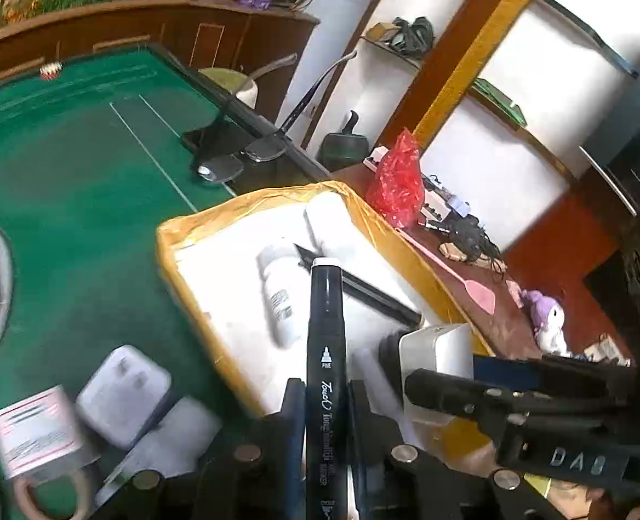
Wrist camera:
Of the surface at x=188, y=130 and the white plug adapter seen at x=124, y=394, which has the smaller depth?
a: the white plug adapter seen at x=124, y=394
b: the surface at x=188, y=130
a
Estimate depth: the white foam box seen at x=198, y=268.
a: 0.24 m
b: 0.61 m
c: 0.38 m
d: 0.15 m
a
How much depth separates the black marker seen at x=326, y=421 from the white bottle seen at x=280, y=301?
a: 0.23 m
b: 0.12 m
b
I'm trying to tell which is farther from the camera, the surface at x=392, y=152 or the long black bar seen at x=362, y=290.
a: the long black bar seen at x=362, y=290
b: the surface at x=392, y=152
b
